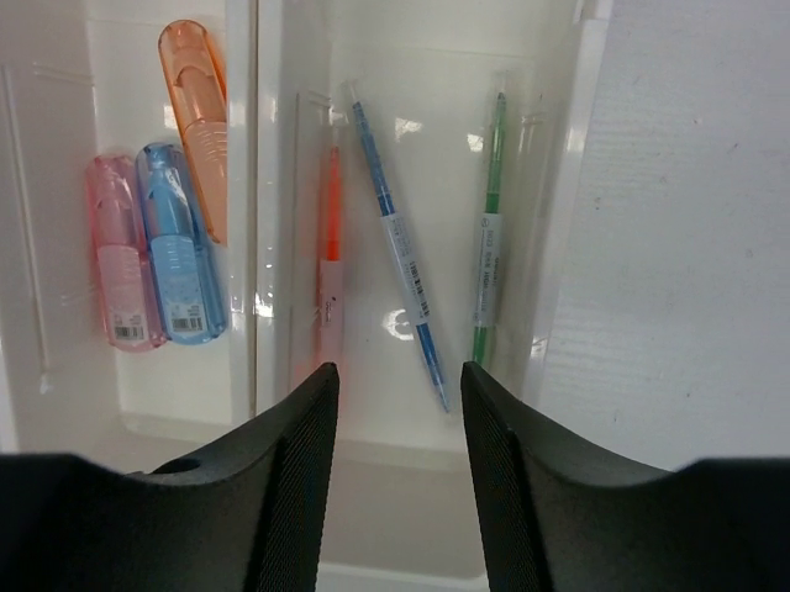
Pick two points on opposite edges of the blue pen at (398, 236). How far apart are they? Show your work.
Real size ≈ 13.5 cm
Endpoints: (364, 110), (445, 410)
Apparent size = √((445 − 364)² + (410 − 110)²) = 311 px
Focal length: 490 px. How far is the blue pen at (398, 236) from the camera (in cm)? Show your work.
Depth = focal length × real size ÷ apparent size = 490 × 13.5 ÷ 311 = 21.3 cm
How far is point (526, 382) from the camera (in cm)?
16.1
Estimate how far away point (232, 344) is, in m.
0.16
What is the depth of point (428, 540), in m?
0.20
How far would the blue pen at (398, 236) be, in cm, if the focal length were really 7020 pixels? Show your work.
Depth = focal length × real size ÷ apparent size = 7020 × 13.5 ÷ 311 = 304.7 cm
